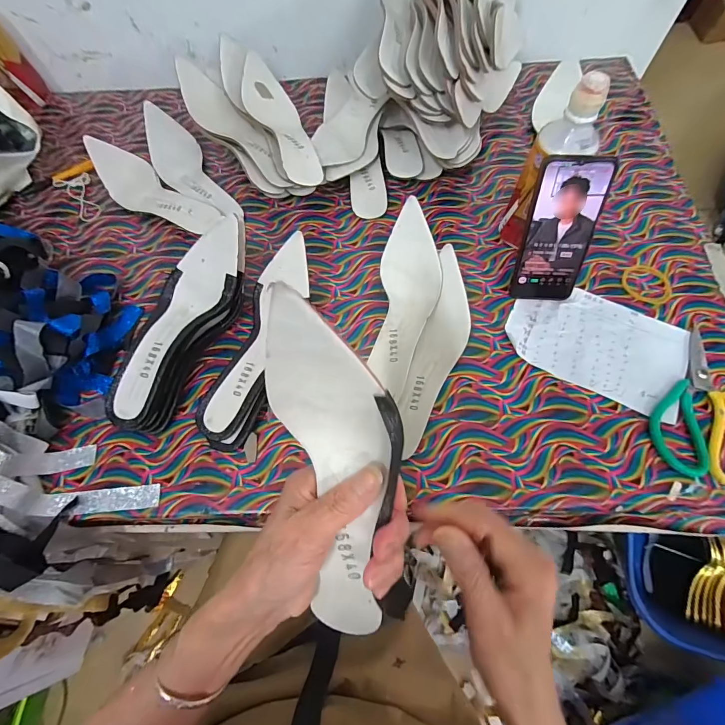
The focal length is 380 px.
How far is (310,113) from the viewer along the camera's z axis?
0.67 m

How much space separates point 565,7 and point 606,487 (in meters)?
0.78

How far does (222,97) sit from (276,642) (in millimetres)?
755

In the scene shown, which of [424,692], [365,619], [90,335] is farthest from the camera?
[90,335]

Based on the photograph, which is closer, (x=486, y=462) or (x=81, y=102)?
(x=486, y=462)

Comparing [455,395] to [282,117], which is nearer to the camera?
[455,395]

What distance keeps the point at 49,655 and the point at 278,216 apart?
3.469ft

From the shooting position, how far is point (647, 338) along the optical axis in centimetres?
46.5

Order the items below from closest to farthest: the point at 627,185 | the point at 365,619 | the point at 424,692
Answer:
the point at 365,619, the point at 424,692, the point at 627,185

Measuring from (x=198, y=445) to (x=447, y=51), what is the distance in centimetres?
54.1

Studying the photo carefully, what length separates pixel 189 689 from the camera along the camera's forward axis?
258mm

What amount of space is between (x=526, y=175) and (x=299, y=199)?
1.072ft

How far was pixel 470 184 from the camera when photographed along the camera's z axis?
0.59 meters

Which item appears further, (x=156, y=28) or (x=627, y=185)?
(x=156, y=28)

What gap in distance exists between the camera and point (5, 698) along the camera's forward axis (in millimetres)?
754

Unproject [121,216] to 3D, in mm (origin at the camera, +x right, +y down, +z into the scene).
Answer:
(-379, -228, 594)

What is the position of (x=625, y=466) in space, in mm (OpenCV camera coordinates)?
(283, 112, 407)

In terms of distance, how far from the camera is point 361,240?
1.800 feet

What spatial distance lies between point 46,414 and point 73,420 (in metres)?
0.03

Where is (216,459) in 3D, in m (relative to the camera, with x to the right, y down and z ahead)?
(-0.165, 0.110, 0.429)

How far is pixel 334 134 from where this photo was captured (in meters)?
0.58

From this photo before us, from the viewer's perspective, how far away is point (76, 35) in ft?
2.21

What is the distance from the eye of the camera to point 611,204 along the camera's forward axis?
1.832ft
